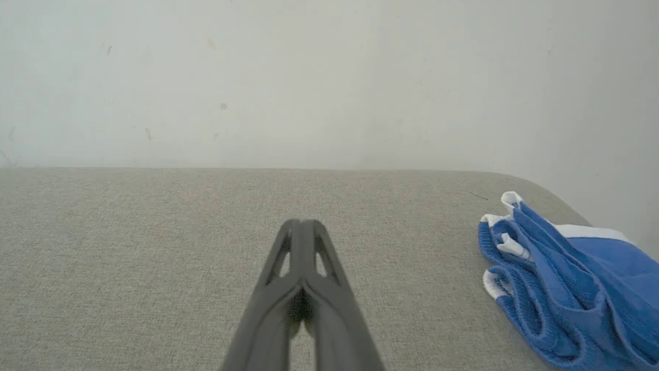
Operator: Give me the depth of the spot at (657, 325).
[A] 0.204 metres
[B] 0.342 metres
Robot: A
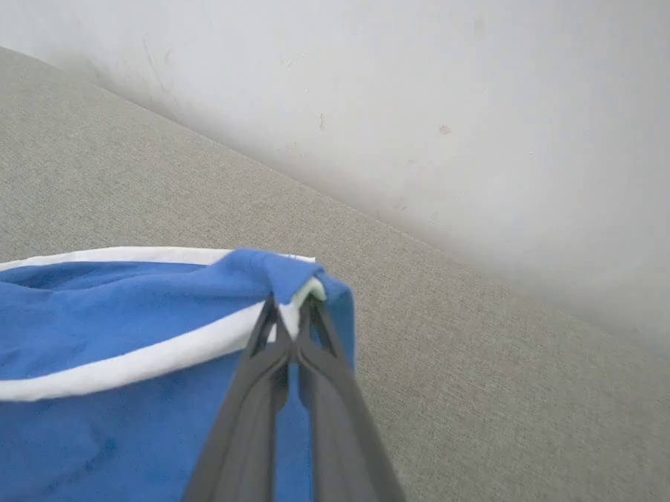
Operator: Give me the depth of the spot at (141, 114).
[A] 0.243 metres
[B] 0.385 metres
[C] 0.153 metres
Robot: B
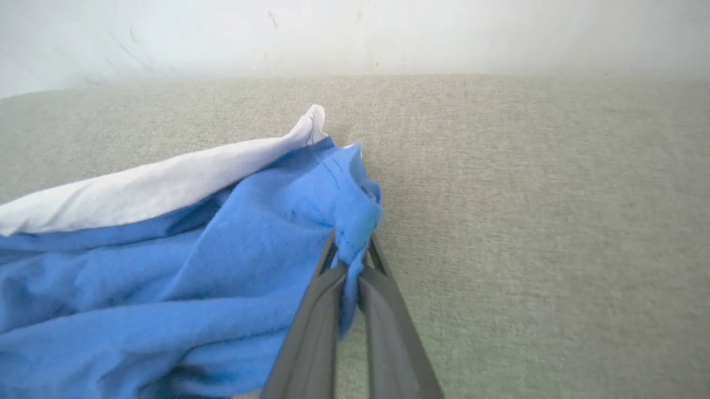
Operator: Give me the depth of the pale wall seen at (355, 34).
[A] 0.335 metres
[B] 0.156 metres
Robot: A
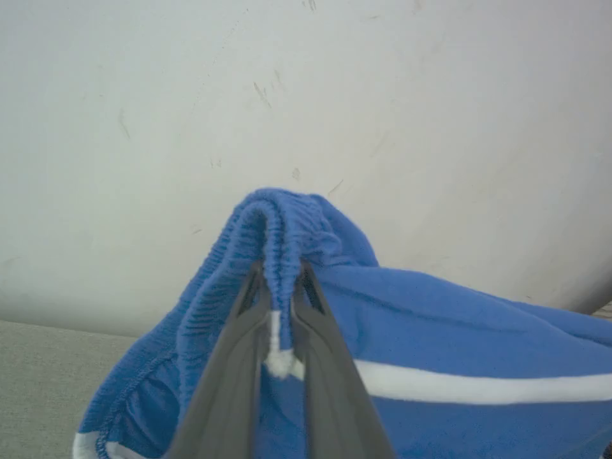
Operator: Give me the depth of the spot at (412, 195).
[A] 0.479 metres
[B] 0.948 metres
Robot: A
